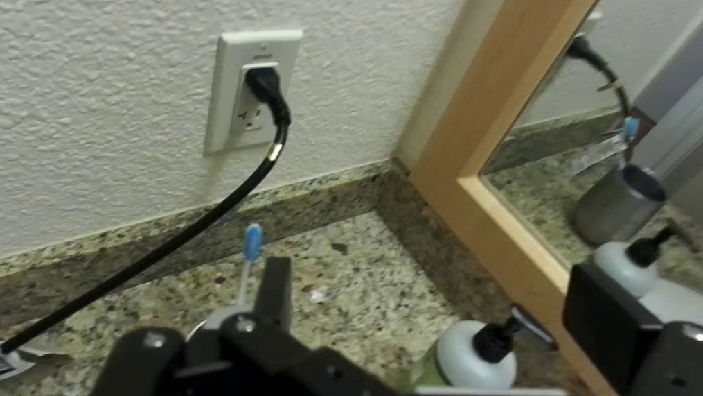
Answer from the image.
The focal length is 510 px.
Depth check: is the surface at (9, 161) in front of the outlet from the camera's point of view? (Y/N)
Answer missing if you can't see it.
Y
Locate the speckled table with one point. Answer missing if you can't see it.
(368, 286)
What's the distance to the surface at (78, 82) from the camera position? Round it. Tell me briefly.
About 0.33 meters.
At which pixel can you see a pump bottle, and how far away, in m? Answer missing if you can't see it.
(476, 357), 0.41 meters
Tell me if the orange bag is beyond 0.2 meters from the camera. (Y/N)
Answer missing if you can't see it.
missing
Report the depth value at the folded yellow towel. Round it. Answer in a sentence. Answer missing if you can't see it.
missing
